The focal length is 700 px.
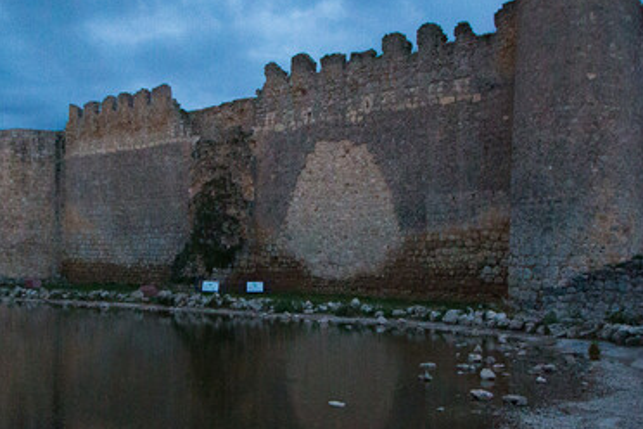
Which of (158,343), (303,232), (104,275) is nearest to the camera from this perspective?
(158,343)

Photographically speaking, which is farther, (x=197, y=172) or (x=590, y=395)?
(x=197, y=172)

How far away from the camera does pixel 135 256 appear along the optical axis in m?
25.5

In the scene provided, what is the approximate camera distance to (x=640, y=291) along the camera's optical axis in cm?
1292

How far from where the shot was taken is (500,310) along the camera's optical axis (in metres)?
14.9

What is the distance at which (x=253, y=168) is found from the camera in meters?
22.2

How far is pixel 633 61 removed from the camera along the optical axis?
1481cm

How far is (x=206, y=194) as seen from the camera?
2263 centimetres

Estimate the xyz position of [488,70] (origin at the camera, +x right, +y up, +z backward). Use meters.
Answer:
(3.86, 3.35, -16.96)

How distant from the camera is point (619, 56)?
14378 mm

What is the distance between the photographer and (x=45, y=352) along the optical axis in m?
10.6

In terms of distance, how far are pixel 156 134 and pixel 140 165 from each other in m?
1.37

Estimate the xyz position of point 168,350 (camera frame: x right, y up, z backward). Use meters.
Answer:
(-2.45, -2.17, -11.01)

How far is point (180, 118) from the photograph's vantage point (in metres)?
24.4

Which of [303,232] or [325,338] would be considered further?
[303,232]

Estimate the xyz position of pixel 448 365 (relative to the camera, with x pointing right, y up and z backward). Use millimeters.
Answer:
(1688, -2028, -9496)

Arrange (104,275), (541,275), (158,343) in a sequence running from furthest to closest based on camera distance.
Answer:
(104,275) > (541,275) > (158,343)

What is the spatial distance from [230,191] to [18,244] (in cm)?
1145

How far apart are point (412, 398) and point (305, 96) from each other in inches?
570

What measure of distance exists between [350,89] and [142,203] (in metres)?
9.81

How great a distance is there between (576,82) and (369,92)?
20.4 feet

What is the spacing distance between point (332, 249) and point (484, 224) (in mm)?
4813

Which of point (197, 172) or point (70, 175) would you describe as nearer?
point (197, 172)
